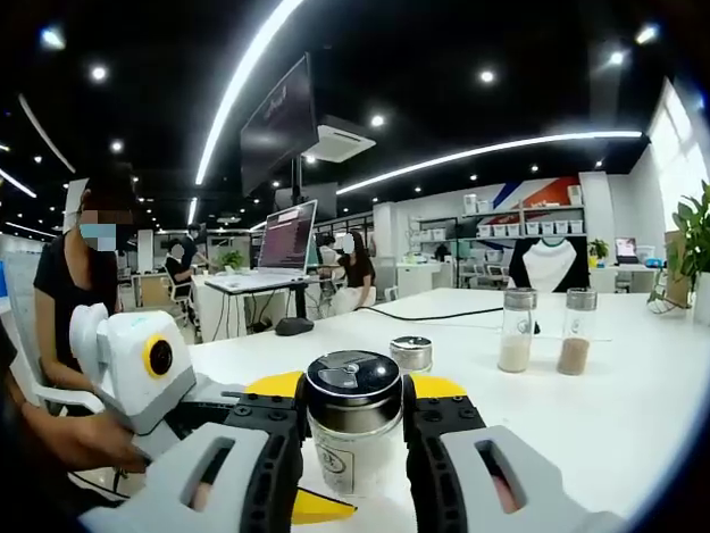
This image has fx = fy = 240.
[INFO] closer to camera (pixel (200,216) vs pixel (327,400)): Pixel (327,400).
[INFO] pixel (345,327) compared to pixel (230,390), nearer: Pixel (230,390).
[INFO] pixel (404,209) distance to camera: 574.6 centimetres.
[INFO] pixel (482,190) distance from lens: 482.4 centimetres.
[INFO] depth at pixel (402,313): 70.9 centimetres.
